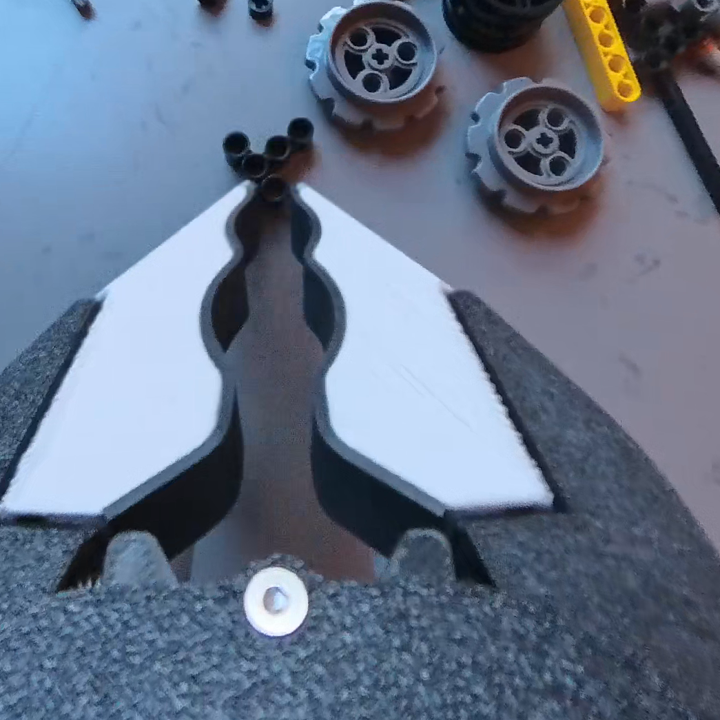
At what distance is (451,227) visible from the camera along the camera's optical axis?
0.518 feet

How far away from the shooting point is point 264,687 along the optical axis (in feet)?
0.171

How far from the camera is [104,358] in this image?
8.0 cm

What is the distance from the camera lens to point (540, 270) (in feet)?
0.534

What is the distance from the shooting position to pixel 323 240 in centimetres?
10.9

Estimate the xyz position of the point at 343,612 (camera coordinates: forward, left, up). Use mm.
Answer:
(57, 2, -22)

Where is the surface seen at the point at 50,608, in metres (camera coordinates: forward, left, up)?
(0.053, 0.029, -0.022)

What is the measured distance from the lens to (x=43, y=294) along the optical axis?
0.447ft

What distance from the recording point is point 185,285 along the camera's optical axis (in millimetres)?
94

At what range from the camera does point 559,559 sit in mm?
68

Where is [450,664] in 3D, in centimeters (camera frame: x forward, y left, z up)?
(5.6, -0.7, -2.5)

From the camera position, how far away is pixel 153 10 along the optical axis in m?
0.139
